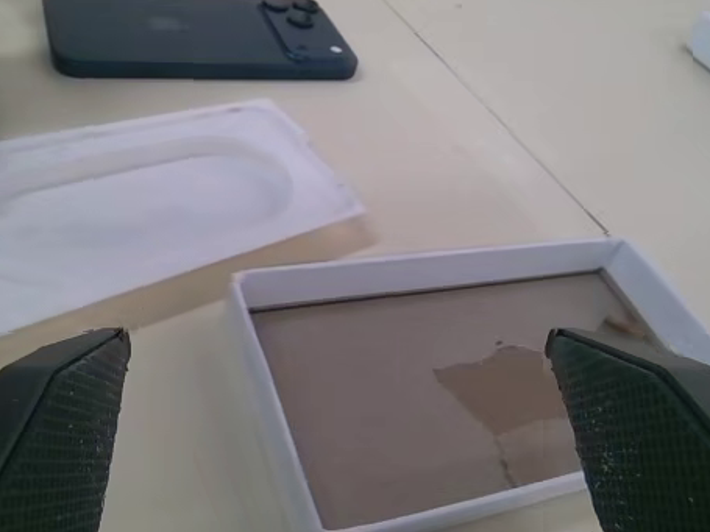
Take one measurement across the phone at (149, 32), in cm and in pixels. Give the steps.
True size ≈ 16.8 cm
Edges: (47, 31), (338, 35)
Size in the image = √((338 - 47)² + (35 - 31)²) = 291 px
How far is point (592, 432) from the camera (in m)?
0.089
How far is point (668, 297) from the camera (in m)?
0.276
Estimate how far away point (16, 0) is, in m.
0.348
